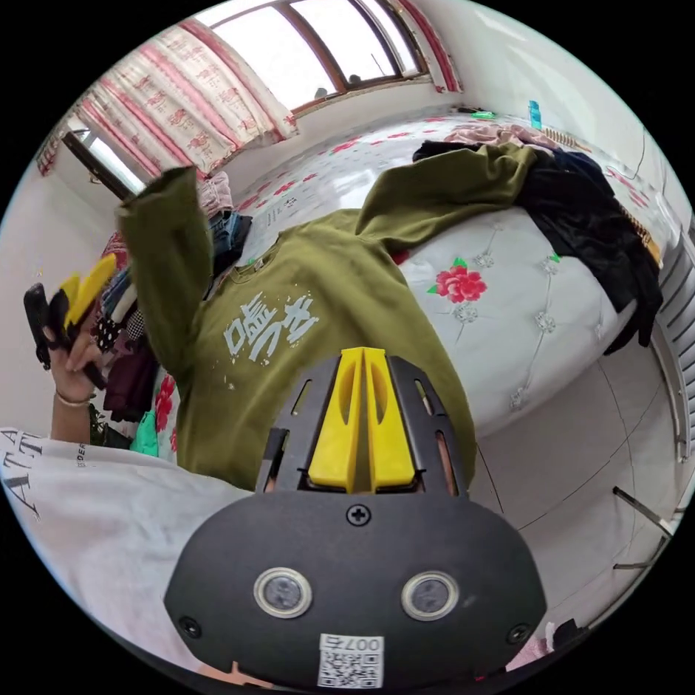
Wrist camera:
nearer the camera? the surface at <258, 442> or the surface at <196, 451>

The surface at <258, 442>, by the look of it.

depth from camera for the surface at <185, 387>

Maybe 648 millimeters.

What's the length of the vector from the surface at <196, 451> to the surface at <472, 290>?

About 868 millimeters, straight-line.

the surface at <272, 233> vs the surface at <472, 290>, which is further away

The surface at <272, 233> is the farther one.

Along the viewing direction, how far away is the surface at <250, 452>?

Looks like 403 millimeters.

How far from the surface at <272, 233> is the surface at <250, 452>?

Straight line: 968 millimeters.

From the camera, how far is the surface at <399, 284>?

It's 412 millimeters away.

